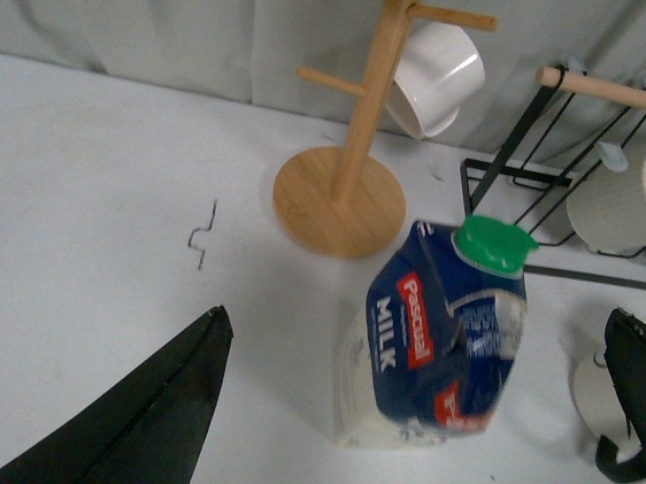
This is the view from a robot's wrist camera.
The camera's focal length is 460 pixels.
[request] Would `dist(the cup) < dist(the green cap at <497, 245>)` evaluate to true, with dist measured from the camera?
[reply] No
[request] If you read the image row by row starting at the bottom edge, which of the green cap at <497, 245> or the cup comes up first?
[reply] The green cap
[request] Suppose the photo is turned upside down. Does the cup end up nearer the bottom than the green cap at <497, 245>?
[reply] Yes
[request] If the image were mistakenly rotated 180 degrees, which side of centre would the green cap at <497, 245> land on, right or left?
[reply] Left
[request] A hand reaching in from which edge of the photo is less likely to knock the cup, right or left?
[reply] Left
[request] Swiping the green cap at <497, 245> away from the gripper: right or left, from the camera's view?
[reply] Right
